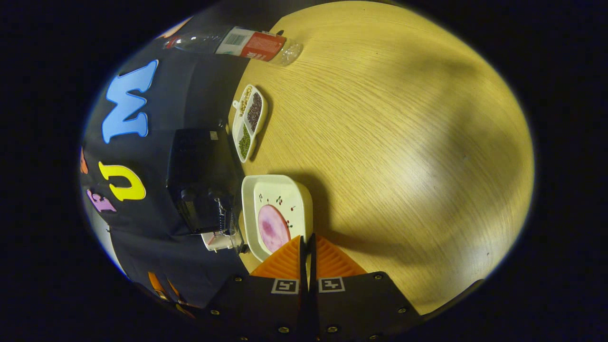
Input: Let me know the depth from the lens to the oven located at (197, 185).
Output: Approx. 10.5 in.
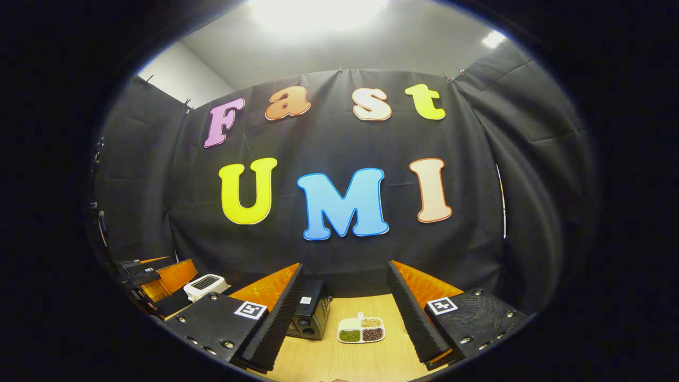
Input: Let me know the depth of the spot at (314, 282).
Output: Approx. 19.9 in.
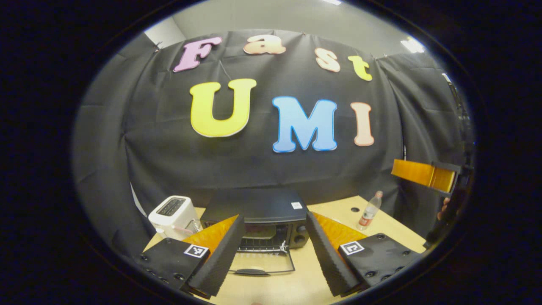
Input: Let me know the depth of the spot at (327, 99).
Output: Approx. 25.1 in.
